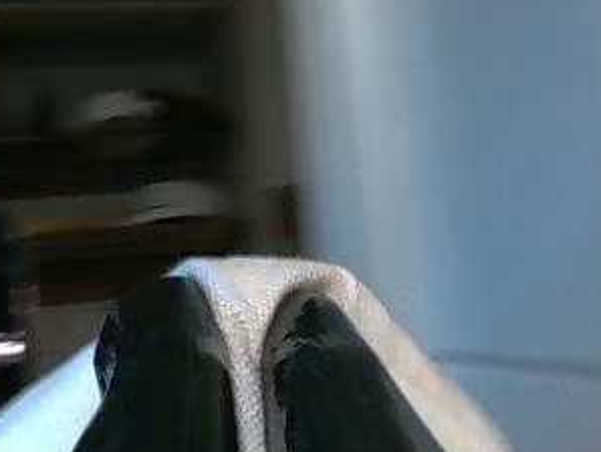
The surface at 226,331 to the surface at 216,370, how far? About 9 mm.
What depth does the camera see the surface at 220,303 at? About 84 mm.
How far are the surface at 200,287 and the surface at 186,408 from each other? About 21 mm.
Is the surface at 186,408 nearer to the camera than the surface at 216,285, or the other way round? The surface at 186,408.
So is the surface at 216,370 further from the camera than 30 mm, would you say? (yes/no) Yes.
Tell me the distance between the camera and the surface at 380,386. About 74 mm.
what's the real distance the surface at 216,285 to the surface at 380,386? About 22 mm.
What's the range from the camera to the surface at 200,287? About 86 mm.
